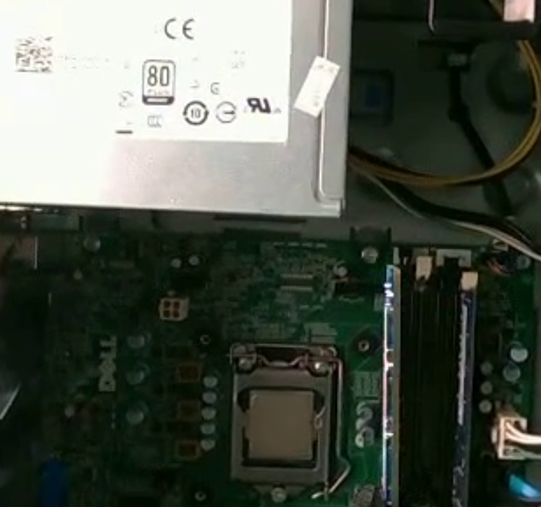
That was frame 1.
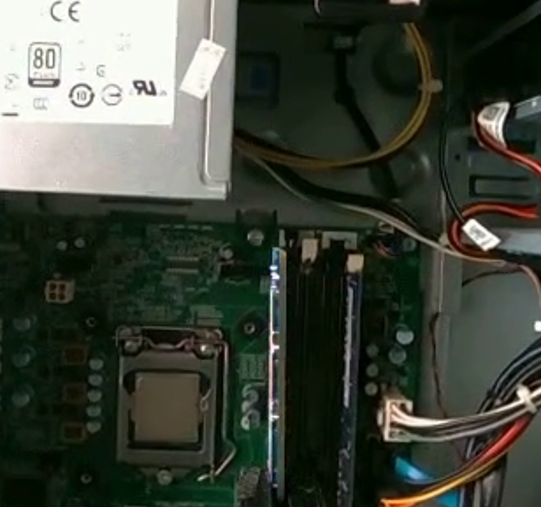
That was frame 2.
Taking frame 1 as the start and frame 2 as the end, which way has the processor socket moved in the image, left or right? Left.
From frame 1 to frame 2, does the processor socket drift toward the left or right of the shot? Left.
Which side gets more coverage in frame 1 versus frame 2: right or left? Left.
